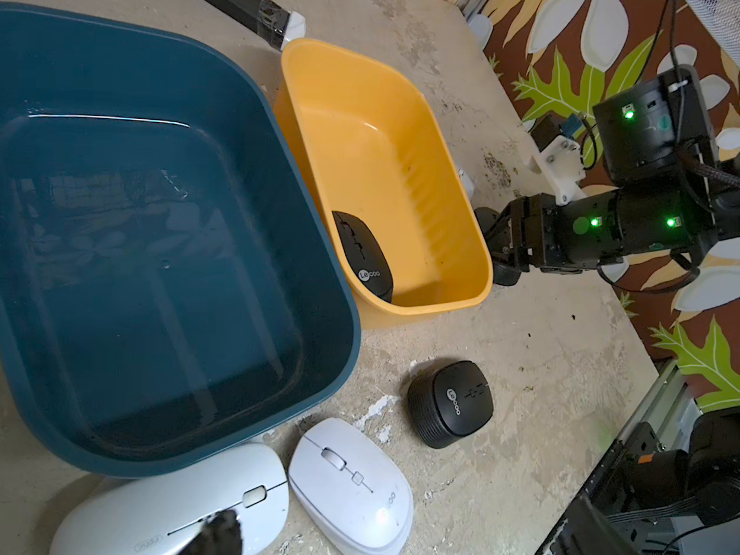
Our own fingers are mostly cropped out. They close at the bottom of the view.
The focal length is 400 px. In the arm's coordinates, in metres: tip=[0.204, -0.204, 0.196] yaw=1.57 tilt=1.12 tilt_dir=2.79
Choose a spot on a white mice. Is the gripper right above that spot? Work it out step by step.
White mice: pixel (121, 535)
Going straight down, the gripper lands at: (225, 548)
Error right in the image ≈ -0.052 m
Error up in the image ≈ 0.004 m
Image right, in the arm's axes = (cos(yaw), sin(yaw)) = (cos(1.57), sin(1.57)) = (0.001, 1.000)
Image up, in the arm's axes = (-sin(yaw), cos(yaw)) = (-1.000, 0.001)
Move = error right × image right + error up × image up = -0.052 × (0.001, 1.000) + 0.004 × (-1.000, 0.001) = (-0.004, -0.052) m
Target = tip + move = (0.204, -0.204) + (-0.004, -0.052) = (0.200, -0.256) m
Length of the move = √((-0.004)² + (-0.052)²) = 0.052 m
Lined up (within 0.02 m)? 0.052 ≥ 0.02, so no
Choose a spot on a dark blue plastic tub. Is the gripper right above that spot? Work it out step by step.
Dark blue plastic tub: pixel (168, 303)
Going straight down, the gripper lands at: (225, 548)
Error right in the image ≈ -0.064 m
Error up in the image ≈ 0.127 m
Image right, in the arm's axes = (cos(yaw), sin(yaw)) = (cos(1.57), sin(1.57)) = (0.001, 1.000)
Image up, in the arm's axes = (-sin(yaw), cos(yaw)) = (-1.000, 0.001)
Move = error right × image right + error up × image up = -0.064 × (0.001, 1.000) + 0.127 × (-1.000, 0.001) = (-0.127, -0.064) m
Target = tip + move = (0.204, -0.204) + (-0.127, -0.064) = (0.077, -0.268) m
Length of the move = √((-0.127)² + (-0.064)²) = 0.142 m
Lined up (within 0.02 m)? 0.142 ≥ 0.02, so no
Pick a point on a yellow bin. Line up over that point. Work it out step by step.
Yellow bin: pixel (354, 114)
Going straight down, the gripper lands at: (225, 548)
Error right in the image ≈ 0.041 m
Error up in the image ≈ 0.368 m
Image right, in the arm's axes = (cos(yaw), sin(yaw)) = (cos(1.57), sin(1.57)) = (0.001, 1.000)
Image up, in the arm's axes = (-sin(yaw), cos(yaw)) = (-1.000, 0.001)
Move = error right × image right + error up × image up = 0.041 × (0.001, 1.000) + 0.368 × (-1.000, 0.001) = (-0.368, 0.041) m
Target = tip + move = (0.204, -0.204) + (-0.368, 0.041) = (-0.164, -0.163) m
Length of the move = √((-0.368)² + 0.041²) = 0.370 m
Lined up before the move (within 0.02 m)? 0.370 ≥ 0.02, so no
